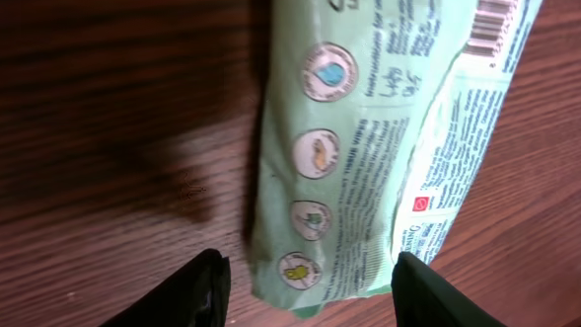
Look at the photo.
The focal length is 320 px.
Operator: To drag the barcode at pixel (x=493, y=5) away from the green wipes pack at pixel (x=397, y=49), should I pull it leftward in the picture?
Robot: no
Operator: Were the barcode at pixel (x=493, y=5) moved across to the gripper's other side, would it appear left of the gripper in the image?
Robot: yes
